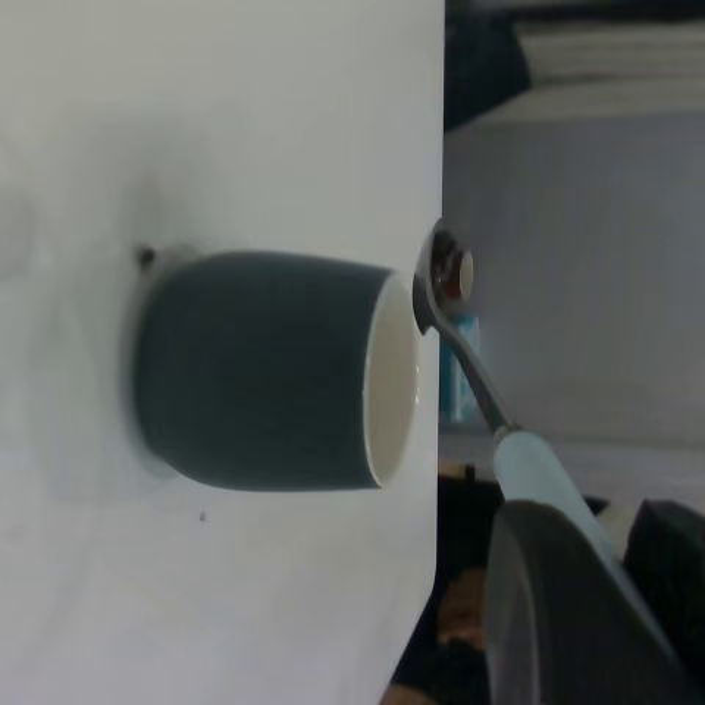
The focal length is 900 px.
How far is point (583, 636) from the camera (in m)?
0.09
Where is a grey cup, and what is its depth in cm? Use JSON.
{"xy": [257, 367], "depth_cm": 31.4}
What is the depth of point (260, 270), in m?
0.33
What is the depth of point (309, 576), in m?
0.56
